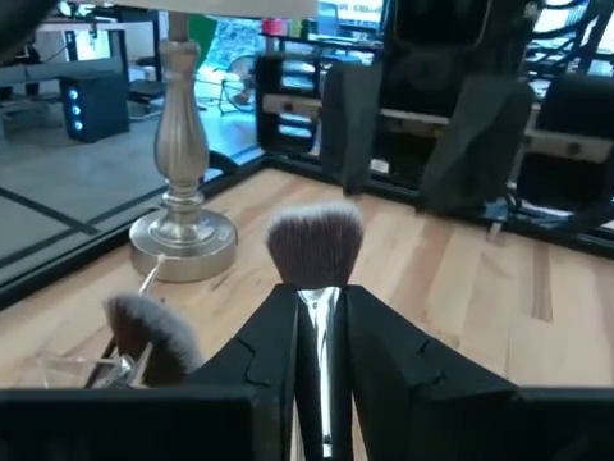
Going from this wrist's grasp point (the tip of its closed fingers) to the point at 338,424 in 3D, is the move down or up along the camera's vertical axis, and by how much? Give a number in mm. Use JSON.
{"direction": "down", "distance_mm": 19}

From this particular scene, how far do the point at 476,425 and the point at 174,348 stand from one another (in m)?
0.193

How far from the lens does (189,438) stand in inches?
1.41

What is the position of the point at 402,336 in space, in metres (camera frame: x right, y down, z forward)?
(0.017, 0.019, 0.077)

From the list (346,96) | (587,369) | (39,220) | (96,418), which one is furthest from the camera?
(39,220)

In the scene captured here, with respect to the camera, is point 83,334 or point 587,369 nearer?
point 83,334

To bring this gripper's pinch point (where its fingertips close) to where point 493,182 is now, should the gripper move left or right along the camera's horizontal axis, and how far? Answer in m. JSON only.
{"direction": "right", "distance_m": 0.081}

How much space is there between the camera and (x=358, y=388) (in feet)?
0.287

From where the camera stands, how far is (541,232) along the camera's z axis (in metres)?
0.642

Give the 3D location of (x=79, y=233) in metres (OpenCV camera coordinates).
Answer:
(-1.223, 0.017, 2.157)

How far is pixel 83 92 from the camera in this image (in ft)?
10.697

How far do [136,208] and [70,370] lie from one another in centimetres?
233.4

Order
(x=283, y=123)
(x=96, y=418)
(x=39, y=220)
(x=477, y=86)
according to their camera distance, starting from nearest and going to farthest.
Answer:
1. (x=96, y=418)
2. (x=477, y=86)
3. (x=283, y=123)
4. (x=39, y=220)

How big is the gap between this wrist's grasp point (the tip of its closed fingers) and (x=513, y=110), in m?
0.130

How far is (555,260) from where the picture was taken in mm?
595

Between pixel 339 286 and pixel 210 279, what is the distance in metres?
0.383

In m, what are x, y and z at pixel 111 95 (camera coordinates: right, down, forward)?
(-1.673, -1.156, 3.457)

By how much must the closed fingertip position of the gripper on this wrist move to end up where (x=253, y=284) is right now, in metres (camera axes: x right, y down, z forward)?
(-0.065, 0.042, 0.361)

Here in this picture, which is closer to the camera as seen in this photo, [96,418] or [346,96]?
[96,418]

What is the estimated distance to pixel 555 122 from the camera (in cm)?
19.3

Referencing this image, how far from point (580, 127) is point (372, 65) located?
3.75 inches

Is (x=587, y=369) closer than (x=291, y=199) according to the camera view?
Yes

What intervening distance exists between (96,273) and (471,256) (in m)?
0.481

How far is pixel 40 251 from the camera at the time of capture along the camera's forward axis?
1.979m

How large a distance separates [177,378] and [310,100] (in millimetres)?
165

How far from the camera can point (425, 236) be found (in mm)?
622

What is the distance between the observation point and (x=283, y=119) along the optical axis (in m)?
0.236
